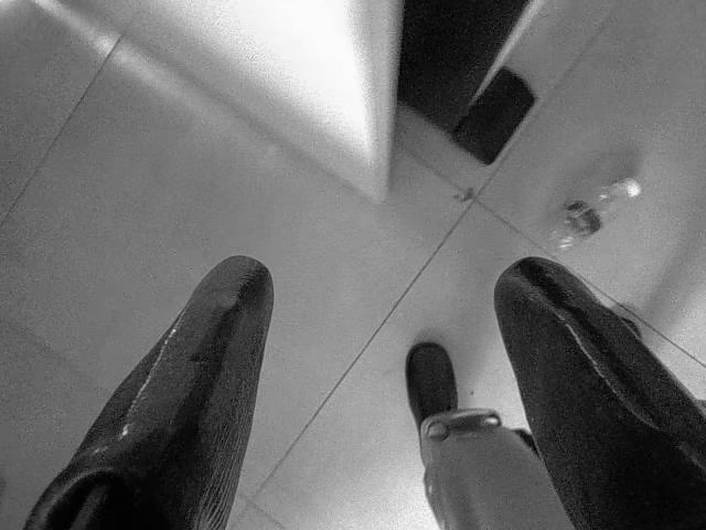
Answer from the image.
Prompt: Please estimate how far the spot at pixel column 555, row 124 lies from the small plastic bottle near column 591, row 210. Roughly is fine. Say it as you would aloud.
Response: thirteen centimetres

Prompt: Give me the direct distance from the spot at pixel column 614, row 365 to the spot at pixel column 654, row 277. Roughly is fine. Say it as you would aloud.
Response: sixty-nine centimetres

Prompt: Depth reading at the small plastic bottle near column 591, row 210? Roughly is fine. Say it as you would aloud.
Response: sixty-one centimetres

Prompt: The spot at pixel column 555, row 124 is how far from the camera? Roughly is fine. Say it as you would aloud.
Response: sixty-four centimetres

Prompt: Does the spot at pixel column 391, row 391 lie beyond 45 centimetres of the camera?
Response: yes

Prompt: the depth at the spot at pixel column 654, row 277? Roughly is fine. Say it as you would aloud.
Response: sixty-four centimetres

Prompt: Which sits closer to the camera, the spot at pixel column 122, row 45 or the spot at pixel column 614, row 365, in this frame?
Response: the spot at pixel column 614, row 365

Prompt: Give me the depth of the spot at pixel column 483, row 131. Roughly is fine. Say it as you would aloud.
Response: sixty-two centimetres

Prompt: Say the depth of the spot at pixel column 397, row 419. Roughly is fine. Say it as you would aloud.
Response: sixty-six centimetres

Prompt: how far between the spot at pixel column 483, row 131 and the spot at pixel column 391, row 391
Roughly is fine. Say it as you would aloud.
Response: thirty-nine centimetres

